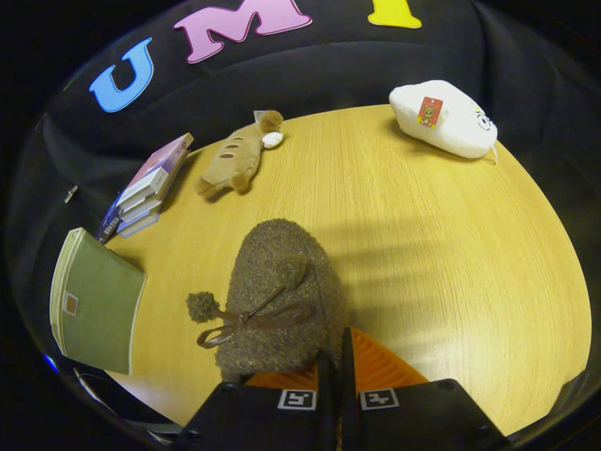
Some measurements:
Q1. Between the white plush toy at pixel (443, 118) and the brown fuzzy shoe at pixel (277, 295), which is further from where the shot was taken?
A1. the white plush toy

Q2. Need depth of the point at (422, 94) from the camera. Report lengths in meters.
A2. 0.241 meters

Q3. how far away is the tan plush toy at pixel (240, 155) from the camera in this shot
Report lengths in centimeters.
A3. 38.8 centimeters

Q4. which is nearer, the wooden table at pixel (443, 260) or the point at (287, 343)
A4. the point at (287, 343)

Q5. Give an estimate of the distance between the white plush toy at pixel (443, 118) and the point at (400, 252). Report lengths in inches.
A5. 8.7 inches

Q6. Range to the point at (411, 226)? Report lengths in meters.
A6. 0.237 meters

